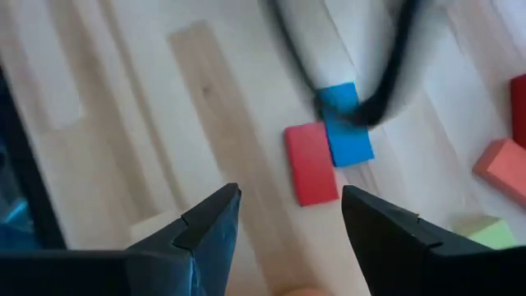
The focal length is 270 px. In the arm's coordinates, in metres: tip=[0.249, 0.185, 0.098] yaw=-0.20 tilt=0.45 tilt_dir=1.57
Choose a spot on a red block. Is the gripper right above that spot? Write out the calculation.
Red block: at (311, 163)
Where the gripper would land: (292, 184)
Gap right in the image ≈ 0.013 m
Gap up in the image ≈ 0.016 m
Image right, in the arm's axes = (cos(yaw), sin(yaw)) = (cos(-0.20), sin(-0.20)) = (0.980, -0.199)
Image up, in the arm's axes = (-sin(yaw), cos(yaw)) = (0.199, 0.980)
Move = gap right × image right + gap up × image up = 0.013 × (0.980, -0.199) + 0.016 × (0.199, 0.980) = (0.016, 0.013) m
Target = tip + move = (0.249, 0.185) + (0.016, 0.013) = (0.265, 0.198) m
Length of the move = √(0.016² + 0.013²) = 0.021 m
Lined up (within 0.02 m)? 0.021 ≥ 0.02, so no
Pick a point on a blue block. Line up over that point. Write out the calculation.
Blue block: at (345, 131)
Where the gripper would land: (292, 184)
Gap right in the image ≈ 0.040 m
Gap up in the image ≈ 0.041 m
Image right, in the arm's axes = (cos(yaw), sin(yaw)) = (cos(-0.20), sin(-0.20)) = (0.980, -0.199)
Image up, in the arm's axes = (-sin(yaw), cos(yaw)) = (0.199, 0.980)
Move = gap right × image right + gap up × image up = 0.040 × (0.980, -0.199) + 0.041 × (0.199, 0.980) = (0.047, 0.032) m
Target = tip + move = (0.249, 0.185) + (0.047, 0.032) = (0.296, 0.217) m
Length of the move = √(0.047² + 0.032²) = 0.057 m
Lined up before the move (within 0.02 m)? 0.057 ≥ 0.02, so no
